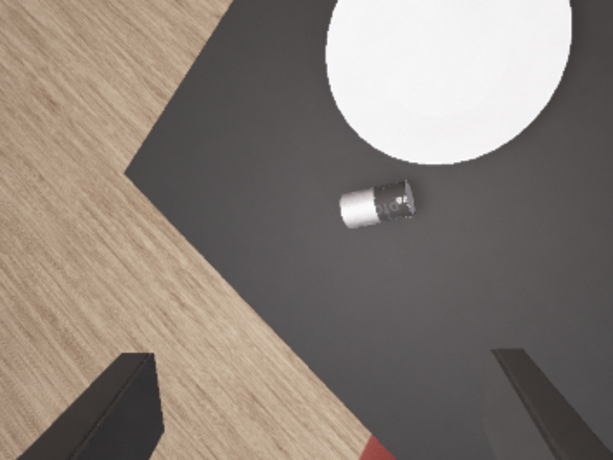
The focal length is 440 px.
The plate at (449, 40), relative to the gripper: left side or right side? Right
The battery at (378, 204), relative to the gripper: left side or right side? Right
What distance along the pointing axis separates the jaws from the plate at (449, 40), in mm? Around 325 mm
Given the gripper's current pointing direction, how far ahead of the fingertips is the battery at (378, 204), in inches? Around 11.3 in
